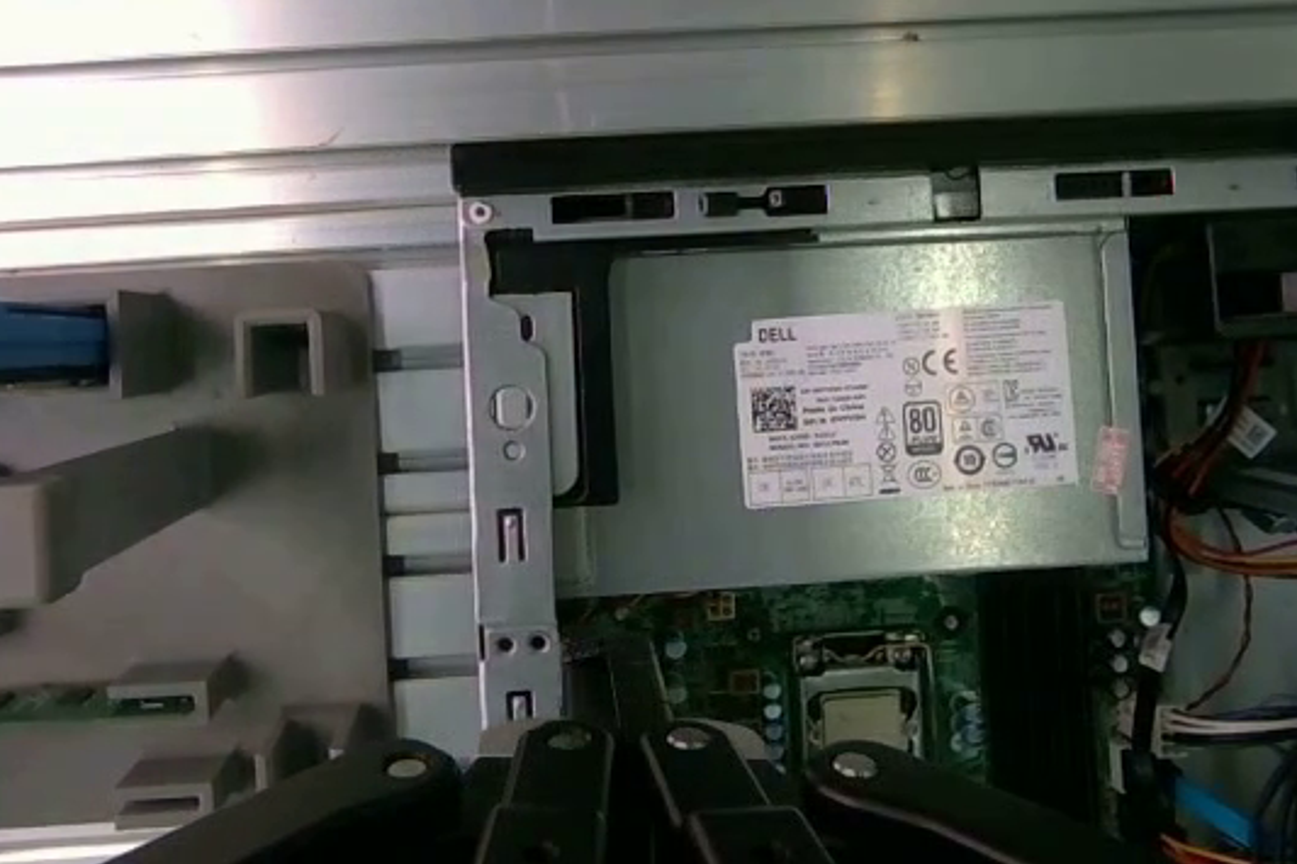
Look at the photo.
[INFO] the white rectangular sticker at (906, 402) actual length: 76 mm
